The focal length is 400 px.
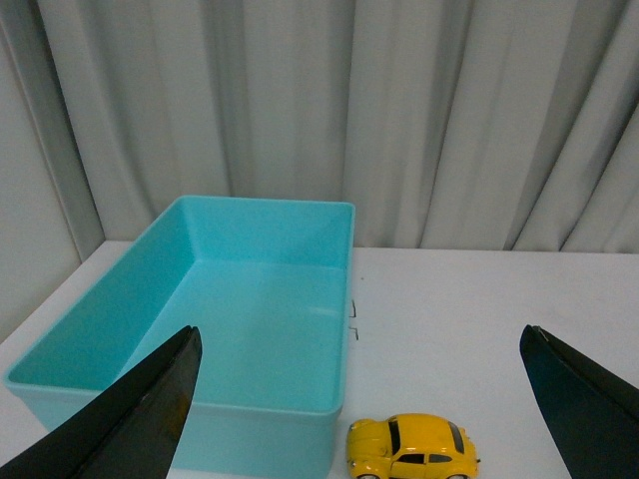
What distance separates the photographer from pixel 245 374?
1.329 feet

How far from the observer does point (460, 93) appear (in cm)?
47.8

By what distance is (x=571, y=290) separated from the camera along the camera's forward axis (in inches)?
21.46

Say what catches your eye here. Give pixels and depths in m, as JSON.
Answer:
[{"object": "white table", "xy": [499, 319], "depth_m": 0.491}, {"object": "turquoise bin", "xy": [261, 204], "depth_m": 0.525}, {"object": "yellow beetle toy", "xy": [413, 445], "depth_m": 0.301}]

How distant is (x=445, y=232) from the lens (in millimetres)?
602

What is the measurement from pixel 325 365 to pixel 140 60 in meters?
0.43

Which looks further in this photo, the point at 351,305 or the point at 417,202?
the point at 417,202

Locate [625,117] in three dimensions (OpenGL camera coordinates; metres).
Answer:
(0.386, 0.161, -0.497)

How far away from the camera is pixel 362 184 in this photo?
0.56 metres

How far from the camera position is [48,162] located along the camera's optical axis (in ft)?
1.66

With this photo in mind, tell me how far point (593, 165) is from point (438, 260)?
0.796 ft

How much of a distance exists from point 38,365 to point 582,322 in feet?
1.88

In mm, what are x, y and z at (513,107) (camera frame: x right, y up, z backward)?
(237, 168, -481)

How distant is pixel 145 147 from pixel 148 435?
21.56 inches

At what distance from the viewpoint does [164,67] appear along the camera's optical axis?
472 millimetres

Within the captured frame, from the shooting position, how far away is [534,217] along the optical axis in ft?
1.92

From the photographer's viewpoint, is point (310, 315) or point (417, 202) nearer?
point (310, 315)
